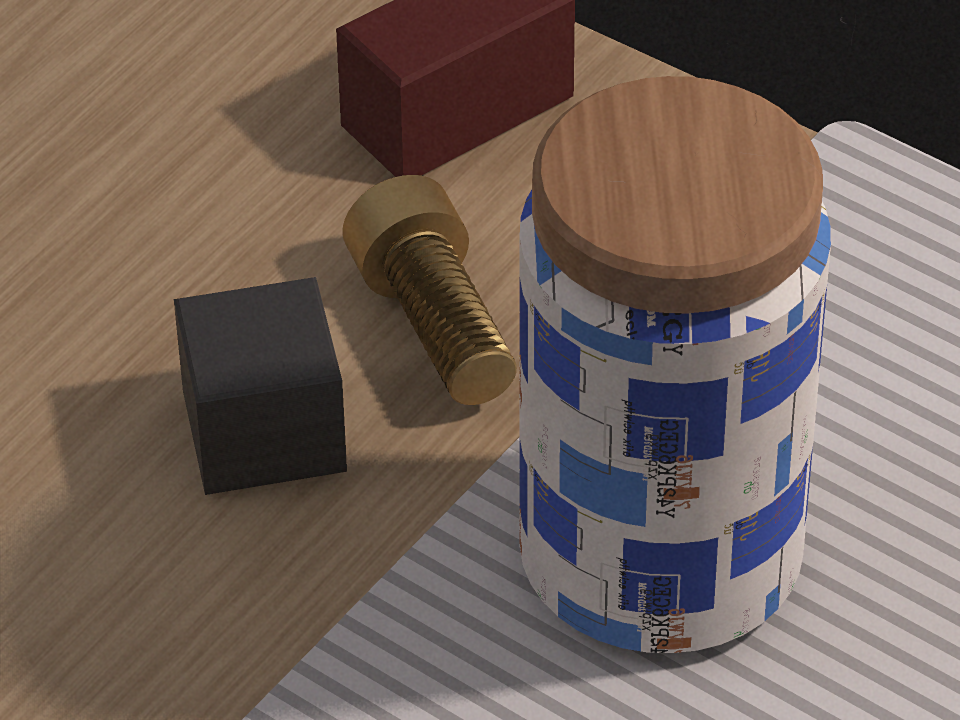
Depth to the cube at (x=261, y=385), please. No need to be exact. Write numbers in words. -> ninety-two centimetres
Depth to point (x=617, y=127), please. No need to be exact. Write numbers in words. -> eighty-three centimetres
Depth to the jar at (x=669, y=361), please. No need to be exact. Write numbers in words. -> eighty-two centimetres
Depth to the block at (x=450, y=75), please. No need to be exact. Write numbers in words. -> one hundred centimetres
